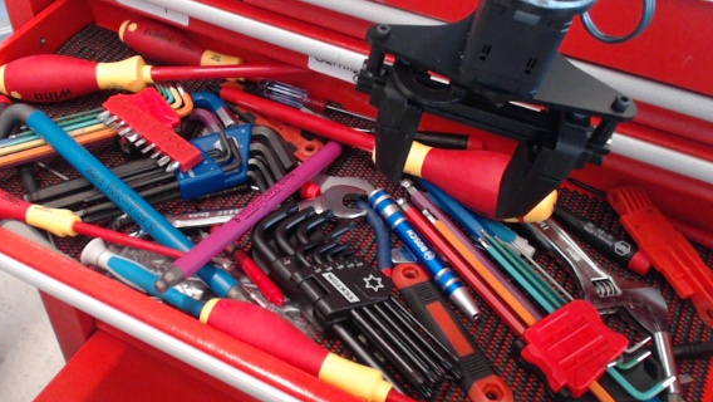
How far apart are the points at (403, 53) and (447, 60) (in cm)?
1.6
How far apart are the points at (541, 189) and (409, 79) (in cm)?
6.9
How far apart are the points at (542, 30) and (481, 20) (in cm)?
2.0
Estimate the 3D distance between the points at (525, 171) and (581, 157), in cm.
3.0
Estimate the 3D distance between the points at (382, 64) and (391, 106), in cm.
1.7
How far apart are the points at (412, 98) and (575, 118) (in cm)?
6.1
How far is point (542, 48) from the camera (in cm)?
25.6
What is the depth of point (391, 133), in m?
0.301
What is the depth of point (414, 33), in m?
0.287
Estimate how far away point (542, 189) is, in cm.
30.1
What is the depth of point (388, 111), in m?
0.293
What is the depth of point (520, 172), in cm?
32.1
